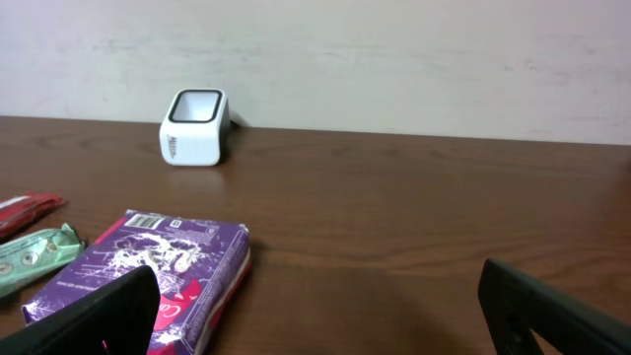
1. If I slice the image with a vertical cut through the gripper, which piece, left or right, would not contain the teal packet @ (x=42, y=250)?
right
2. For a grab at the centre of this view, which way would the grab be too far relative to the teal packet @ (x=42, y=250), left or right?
right
